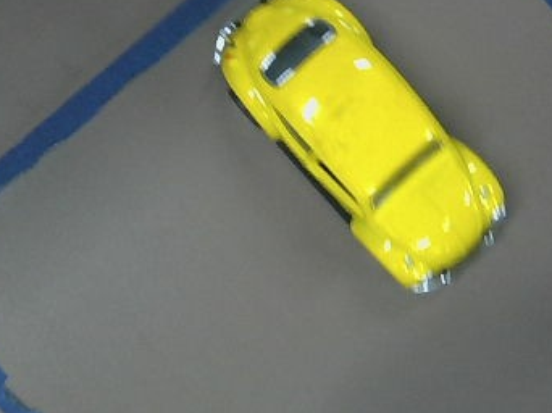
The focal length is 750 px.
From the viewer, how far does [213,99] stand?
258mm

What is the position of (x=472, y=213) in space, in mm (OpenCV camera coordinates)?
(63, 2, 238)

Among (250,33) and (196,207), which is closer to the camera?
(250,33)

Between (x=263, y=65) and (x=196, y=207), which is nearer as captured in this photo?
(x=263, y=65)

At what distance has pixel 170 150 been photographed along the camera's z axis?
10.22 inches

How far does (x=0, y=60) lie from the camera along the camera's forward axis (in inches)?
10.11

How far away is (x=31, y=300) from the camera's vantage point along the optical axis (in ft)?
0.866

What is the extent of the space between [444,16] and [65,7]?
131 mm

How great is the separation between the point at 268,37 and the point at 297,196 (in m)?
0.058

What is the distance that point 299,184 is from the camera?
261 millimetres

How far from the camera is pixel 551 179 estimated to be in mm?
261

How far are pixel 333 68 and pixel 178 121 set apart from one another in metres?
0.062

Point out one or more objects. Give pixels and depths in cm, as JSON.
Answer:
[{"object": "yellow beetle car", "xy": [355, 136], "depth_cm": 22.9}]

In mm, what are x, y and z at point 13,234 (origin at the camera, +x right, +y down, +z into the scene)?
(-91, 10, 262)

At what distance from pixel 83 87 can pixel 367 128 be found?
100 millimetres

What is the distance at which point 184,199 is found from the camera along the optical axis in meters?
0.261

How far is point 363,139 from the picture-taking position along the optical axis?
0.230m
